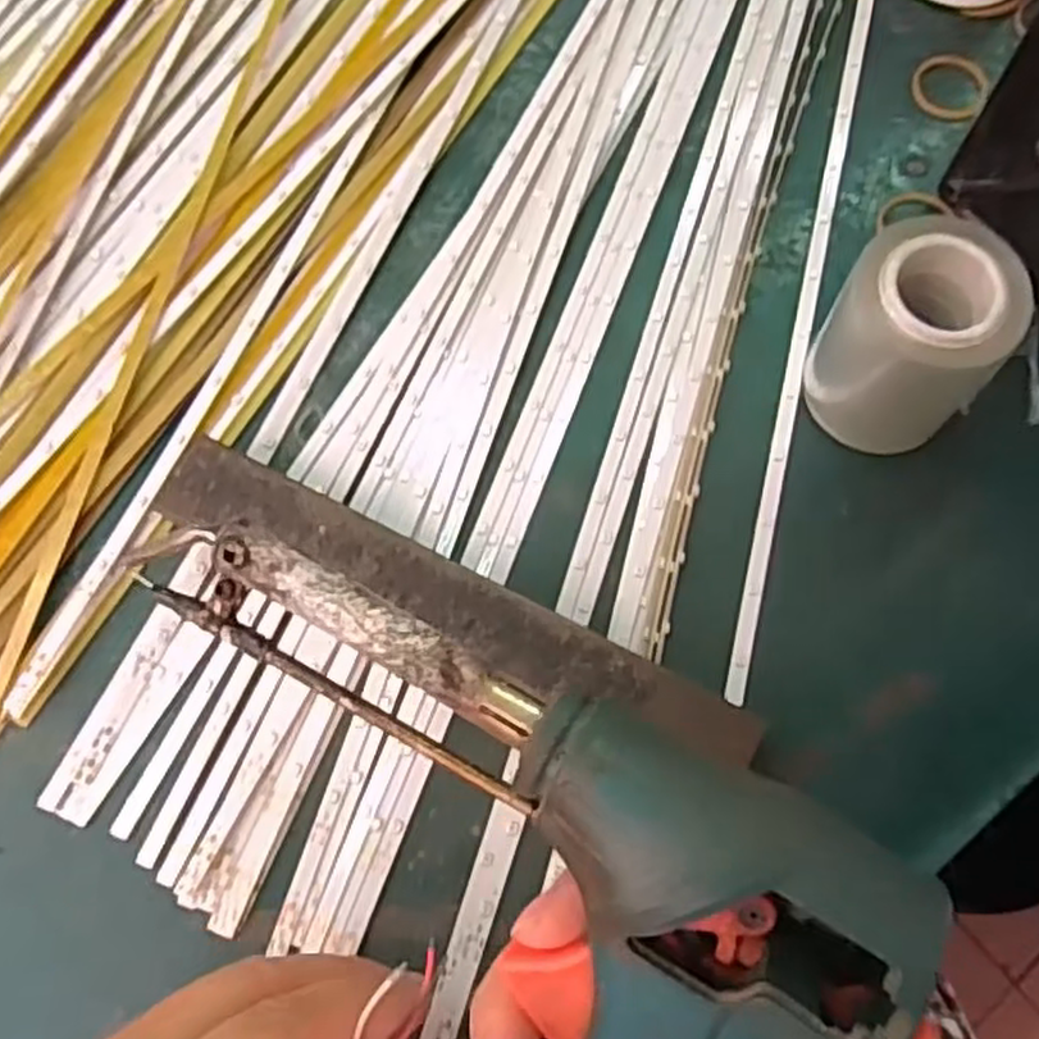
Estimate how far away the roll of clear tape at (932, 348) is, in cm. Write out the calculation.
Opposite edges: (987, 228), (838, 444)
Real size ≈ 8.7 cm
Size in pixels = sqrt((987 - 838)^2 + (444 - 228)^2) = 262 px
Focal length ≈ 920 px
Depth = focal length * real size / size in pixels = 920 * 8.7 / 262 = 30.5 cm
